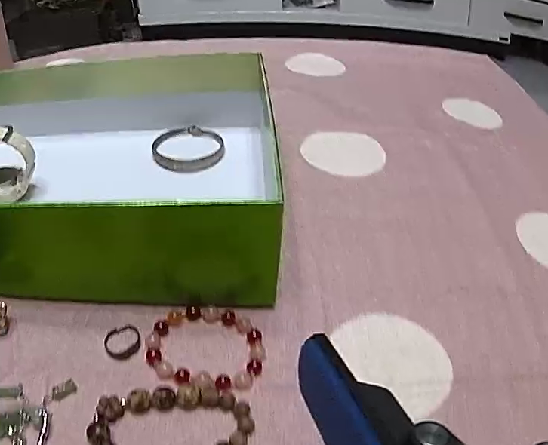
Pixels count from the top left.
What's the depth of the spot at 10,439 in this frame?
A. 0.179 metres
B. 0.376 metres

A

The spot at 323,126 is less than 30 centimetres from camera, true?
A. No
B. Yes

A

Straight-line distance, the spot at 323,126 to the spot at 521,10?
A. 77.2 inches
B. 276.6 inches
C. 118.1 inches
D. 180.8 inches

A

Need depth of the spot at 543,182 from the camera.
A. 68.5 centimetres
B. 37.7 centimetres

B

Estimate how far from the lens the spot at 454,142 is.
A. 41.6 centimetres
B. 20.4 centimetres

A

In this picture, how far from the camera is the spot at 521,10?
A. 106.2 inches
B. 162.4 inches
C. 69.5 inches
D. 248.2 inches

C

